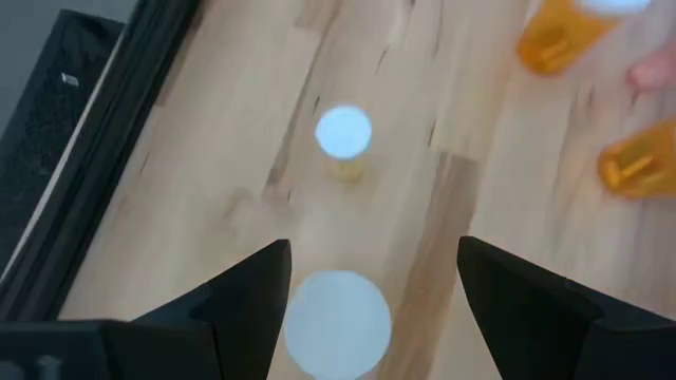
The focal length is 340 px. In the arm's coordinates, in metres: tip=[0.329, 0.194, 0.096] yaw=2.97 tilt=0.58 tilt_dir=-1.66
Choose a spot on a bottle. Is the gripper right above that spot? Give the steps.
Bottle: at (637, 162)
Where the gripper would land: (367, 262)
Error right in the picture ≈ 0.167 m
Error up in the picture ≈ 0.060 m
Picture right, in the arm's axes = (cos(yaw), sin(yaw)) = (cos(2.97), sin(2.97)) = (-0.985, 0.171)
Picture up, in the arm's axes = (-sin(yaw), cos(yaw)) = (-0.171, -0.985)
Move = error right * picture right + error up * picture up = 0.167 * (-0.985, 0.171) + 0.060 * (-0.171, -0.985) = (-0.175, -0.031) m
Target = tip + move = (0.329, 0.194) + (-0.175, -0.031) = (0.154, 0.163) m
Length of the move = sqrt((-0.175)^2 + (-0.031)^2) = 0.178 m
Lined up (within 0.02 m)? 0.178 >= 0.02, so no
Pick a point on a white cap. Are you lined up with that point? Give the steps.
White cap: at (343, 126)
Where the gripper would land: (367, 262)
Error right in the picture ≈ -0.012 m
Error up in the picture ≈ 0.062 m
Picture right, in the arm's axes = (cos(yaw), sin(yaw)) = (cos(2.97), sin(2.97)) = (-0.985, 0.171)
Picture up, in the arm's axes = (-sin(yaw), cos(yaw)) = (-0.171, -0.985)
Move = error right * picture right + error up * picture up = -0.012 * (-0.985, 0.171) + 0.062 * (-0.171, -0.985) = (0.001, -0.063) m
Target = tip + move = (0.329, 0.194) + (0.001, -0.063) = (0.330, 0.131) m
Length of the move = sqrt(0.001^2 + (-0.063)^2) = 0.063 m
Lined up (within 0.02 m)? 0.063 >= 0.02, so no
